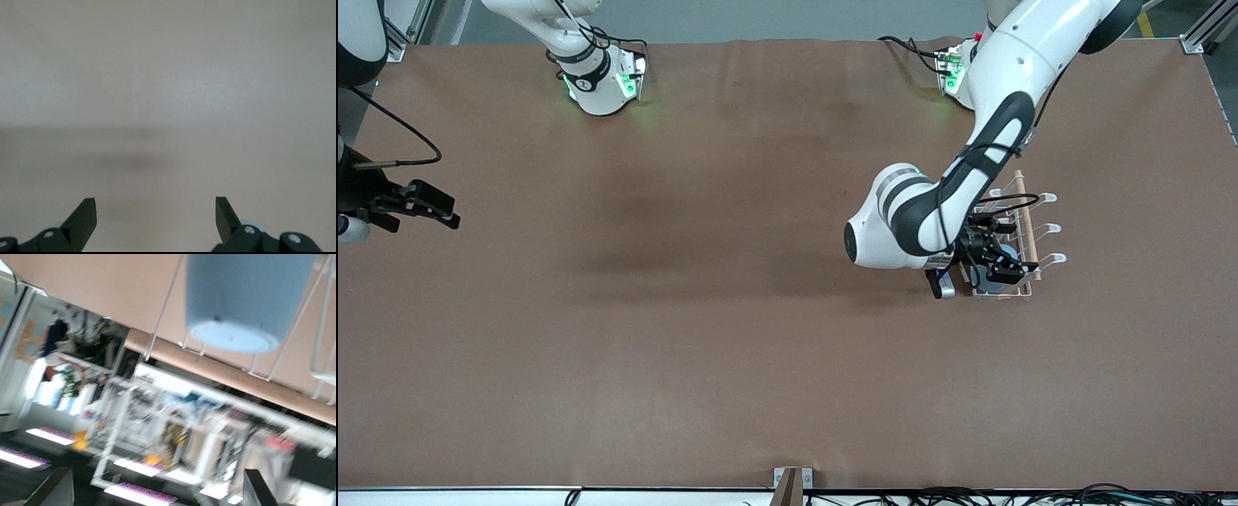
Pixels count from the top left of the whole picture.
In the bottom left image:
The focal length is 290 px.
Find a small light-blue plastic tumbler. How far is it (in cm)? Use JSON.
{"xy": [258, 268], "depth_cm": 13.0}
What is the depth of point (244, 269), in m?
0.131
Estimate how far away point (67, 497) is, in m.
0.143
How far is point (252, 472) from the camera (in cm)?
14.2
